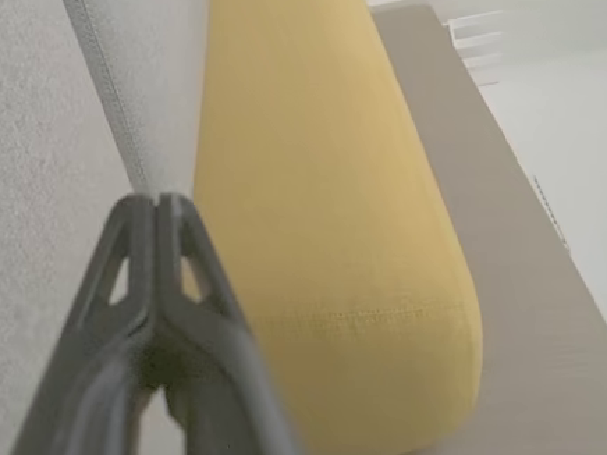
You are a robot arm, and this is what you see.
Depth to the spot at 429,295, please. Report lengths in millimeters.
833 mm
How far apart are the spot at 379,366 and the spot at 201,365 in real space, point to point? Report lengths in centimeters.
77.9 cm
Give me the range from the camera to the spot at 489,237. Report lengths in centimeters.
129.8 cm
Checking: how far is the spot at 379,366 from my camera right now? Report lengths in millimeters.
835 mm
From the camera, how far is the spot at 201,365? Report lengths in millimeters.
75 mm
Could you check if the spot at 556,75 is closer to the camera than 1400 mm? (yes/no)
no
